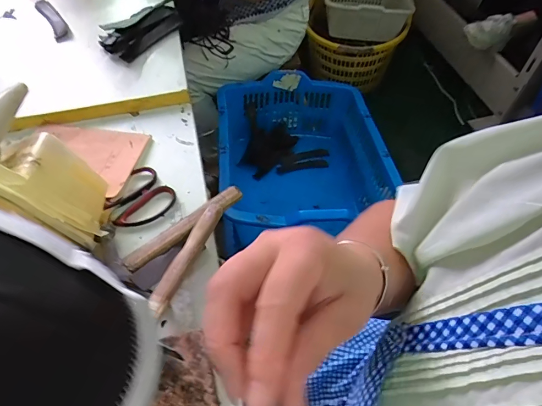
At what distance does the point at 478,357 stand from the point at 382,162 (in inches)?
27.76

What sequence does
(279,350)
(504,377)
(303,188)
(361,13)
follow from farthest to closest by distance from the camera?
(361,13)
(303,188)
(504,377)
(279,350)

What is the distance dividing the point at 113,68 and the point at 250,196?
0.440 m

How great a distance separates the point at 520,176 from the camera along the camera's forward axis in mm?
243

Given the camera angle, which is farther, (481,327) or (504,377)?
(481,327)

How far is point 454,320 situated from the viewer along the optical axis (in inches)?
10.00

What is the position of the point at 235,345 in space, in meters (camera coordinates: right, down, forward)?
(-0.016, 0.064, 0.168)

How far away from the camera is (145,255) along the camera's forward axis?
0.492 meters

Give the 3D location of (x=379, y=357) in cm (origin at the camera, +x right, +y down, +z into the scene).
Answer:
(8.7, 12.4, 30.0)

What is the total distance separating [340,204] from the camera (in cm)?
101.6

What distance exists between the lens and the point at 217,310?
0.172 meters

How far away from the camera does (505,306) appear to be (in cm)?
22.6

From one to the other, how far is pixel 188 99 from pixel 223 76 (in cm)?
43.3

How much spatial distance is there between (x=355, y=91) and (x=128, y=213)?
2.455 feet

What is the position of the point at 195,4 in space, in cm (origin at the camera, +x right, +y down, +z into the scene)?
(-20.8, -54.7, 102.9)

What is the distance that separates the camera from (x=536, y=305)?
0.211 meters

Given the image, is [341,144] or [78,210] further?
[341,144]

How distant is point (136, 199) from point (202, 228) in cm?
12.4

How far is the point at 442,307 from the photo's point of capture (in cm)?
26.8

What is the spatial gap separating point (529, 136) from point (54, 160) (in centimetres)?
47.7

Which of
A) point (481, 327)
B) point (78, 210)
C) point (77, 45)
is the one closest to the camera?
point (481, 327)

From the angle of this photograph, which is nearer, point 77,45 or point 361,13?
point 77,45

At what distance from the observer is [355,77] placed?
168.9cm
